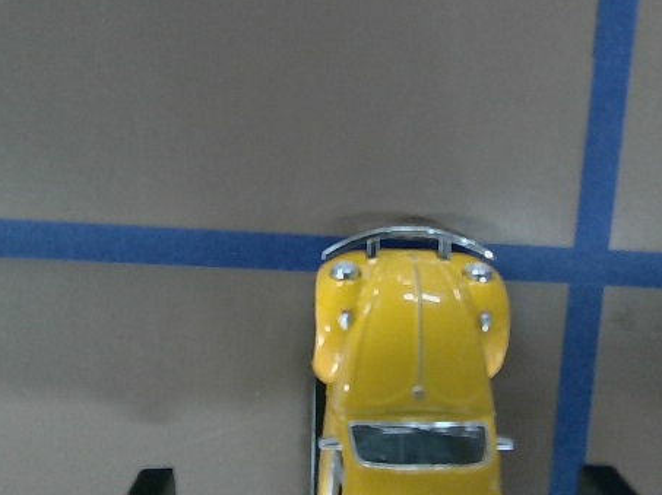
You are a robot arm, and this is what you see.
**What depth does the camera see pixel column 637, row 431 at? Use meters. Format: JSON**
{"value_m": 0.195}

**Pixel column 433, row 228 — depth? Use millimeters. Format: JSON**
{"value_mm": 184}

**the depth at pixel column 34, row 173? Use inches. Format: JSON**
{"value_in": 6.9}

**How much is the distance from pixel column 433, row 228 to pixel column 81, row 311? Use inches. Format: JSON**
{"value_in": 3.8}

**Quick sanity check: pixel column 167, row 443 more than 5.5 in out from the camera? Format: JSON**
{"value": true}

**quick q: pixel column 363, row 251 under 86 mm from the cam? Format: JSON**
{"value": false}

